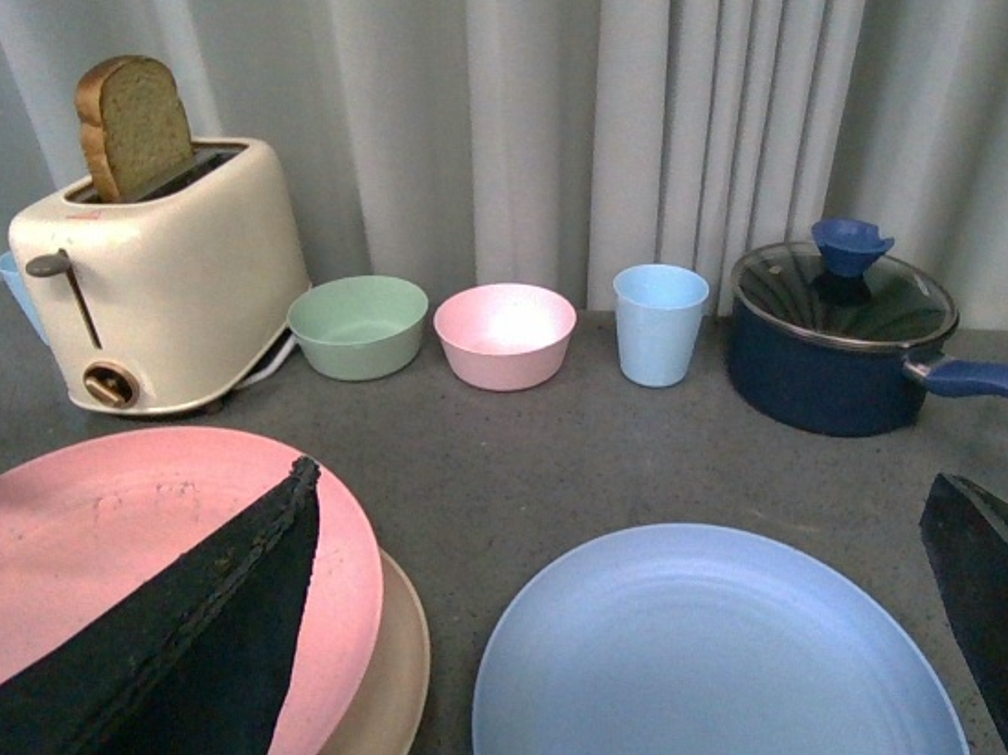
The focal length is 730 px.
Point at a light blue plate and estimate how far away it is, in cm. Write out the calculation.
Pixel: (671, 642)
Edge pixels: (489, 642), (911, 642)
Apparent size = 911 - 489 = 422 px
Actual size ≈ 21.1 cm
Depth = focal length * actual size / apparent size = 730 * 21.1 / 422 = 36.5 cm
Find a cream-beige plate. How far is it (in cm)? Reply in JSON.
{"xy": [377, 730], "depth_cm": 33.3}
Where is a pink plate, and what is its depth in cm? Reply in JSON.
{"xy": [79, 524], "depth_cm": 40.1}
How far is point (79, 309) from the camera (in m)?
0.492
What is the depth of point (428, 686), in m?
0.371
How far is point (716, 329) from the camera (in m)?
0.678
